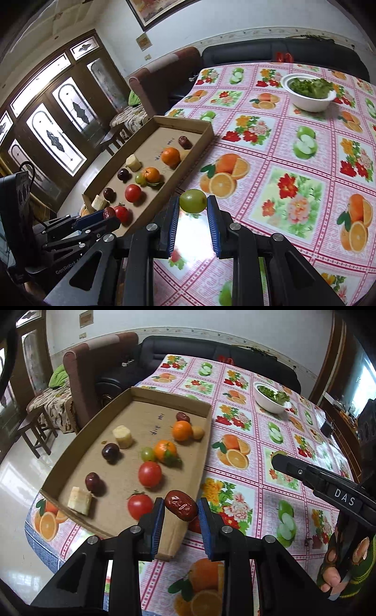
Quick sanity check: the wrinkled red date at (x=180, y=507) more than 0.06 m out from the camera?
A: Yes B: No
A
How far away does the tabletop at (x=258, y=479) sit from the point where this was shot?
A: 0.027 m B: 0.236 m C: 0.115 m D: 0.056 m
B
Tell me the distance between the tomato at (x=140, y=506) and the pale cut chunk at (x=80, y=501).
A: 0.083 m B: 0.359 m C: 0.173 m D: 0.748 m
A
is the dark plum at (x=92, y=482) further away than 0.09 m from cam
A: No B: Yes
B
